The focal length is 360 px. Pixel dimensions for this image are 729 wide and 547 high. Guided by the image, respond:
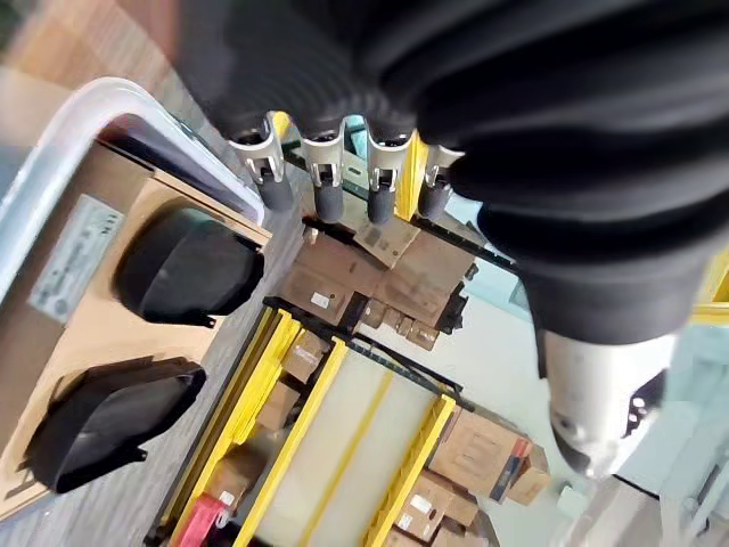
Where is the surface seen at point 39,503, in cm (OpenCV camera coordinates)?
(-39.0, 24.7, 41.4)

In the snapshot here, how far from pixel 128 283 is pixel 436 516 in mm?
2196

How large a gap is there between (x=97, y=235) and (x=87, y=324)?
0.296 ft

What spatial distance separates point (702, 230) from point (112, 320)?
462mm

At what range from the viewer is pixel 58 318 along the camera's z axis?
332 millimetres

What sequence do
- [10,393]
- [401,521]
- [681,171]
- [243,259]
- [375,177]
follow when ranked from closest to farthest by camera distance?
[681,171] < [375,177] < [10,393] < [243,259] < [401,521]

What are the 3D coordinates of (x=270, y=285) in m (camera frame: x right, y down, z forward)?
(-0.588, -0.047, 2.076)

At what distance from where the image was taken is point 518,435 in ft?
6.911

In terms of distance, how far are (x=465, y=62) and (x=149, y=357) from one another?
530 mm

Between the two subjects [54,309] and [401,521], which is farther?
[401,521]

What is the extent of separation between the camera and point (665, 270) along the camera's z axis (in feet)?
0.203

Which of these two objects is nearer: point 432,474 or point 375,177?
point 375,177

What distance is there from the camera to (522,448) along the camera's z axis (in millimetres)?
2101

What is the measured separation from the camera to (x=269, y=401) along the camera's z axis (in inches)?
86.20

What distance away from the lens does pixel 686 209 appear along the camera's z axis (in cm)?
5.6

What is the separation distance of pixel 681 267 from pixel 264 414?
236.3 centimetres

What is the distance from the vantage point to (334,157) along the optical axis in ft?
0.535

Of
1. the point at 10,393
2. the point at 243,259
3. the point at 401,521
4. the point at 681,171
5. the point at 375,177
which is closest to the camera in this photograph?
the point at 681,171

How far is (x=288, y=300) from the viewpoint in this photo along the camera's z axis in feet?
7.170

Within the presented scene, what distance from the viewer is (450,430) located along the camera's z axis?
6.988ft

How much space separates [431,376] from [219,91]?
240.2cm

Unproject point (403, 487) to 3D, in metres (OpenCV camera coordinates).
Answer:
(0.185, 1.108, 2.042)

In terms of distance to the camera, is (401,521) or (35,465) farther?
(401,521)
